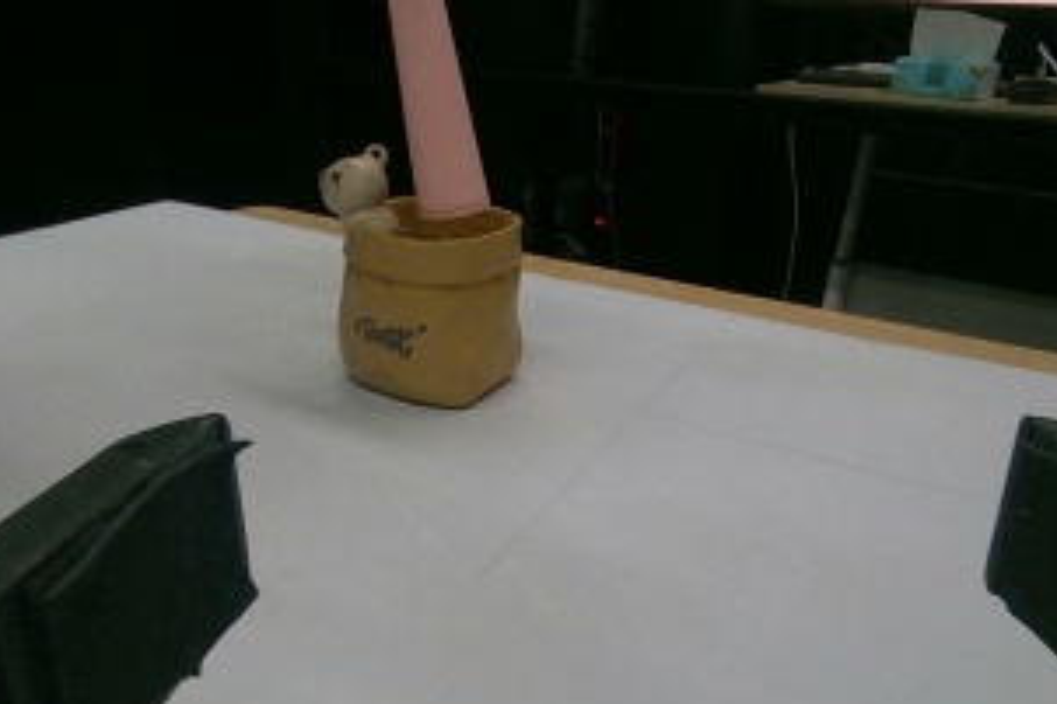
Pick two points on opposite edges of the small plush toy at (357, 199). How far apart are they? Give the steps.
Physical span ≈ 2.6 cm
Edge pixels: (351, 159), (361, 225)
Apparent span = √((361 − 351)² + (225 − 159)²) = 67 px
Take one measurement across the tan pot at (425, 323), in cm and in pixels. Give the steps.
Physical span ≈ 7.7 cm
Edge pixels: (341, 302), (516, 302)
Apparent span = 516 − 341 = 175 px
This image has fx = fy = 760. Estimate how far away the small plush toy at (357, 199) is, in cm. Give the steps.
Depth = focal length × physical span ÷ apparent span = 760 × 2.6 ÷ 67 = 29.5 cm
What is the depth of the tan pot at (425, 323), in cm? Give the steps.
Depth = focal length × physical span ÷ apparent span = 760 × 7.7 ÷ 175 = 33.4 cm
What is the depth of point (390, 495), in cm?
27.8
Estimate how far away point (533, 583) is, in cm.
23.8
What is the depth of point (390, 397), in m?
0.348
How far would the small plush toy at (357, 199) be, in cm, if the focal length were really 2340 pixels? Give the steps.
Depth = focal length × physical span ÷ apparent span = 2340 × 2.6 ÷ 67 = 90.8 cm
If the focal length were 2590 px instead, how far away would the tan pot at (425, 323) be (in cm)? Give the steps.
Depth = focal length × physical span ÷ apparent span = 2590 × 7.7 ÷ 175 = 114.0 cm
